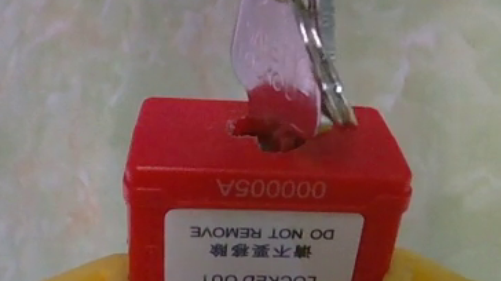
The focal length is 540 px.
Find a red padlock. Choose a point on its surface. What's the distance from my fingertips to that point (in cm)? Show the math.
Where the fingertips would meet: pixel (251, 250), depth: about 9.5 cm
Red padlock: pixel (262, 250), depth: about 7.4 cm
Forward = object depth - fingertip depth = 7.4 - 9.5 = -2.1 cm
Right of the fingertips: about 0.1 cm
Down from the fingertips: about -0.7 cm
Total distance = sqrt(forward^2 + right^2 + down^2) = sqrt((-2.1)^2 + 0.1^2 + (-0.7)^2) = 2.2 cm
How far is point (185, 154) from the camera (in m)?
0.07
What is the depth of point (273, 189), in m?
0.07
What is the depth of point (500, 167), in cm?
18.5
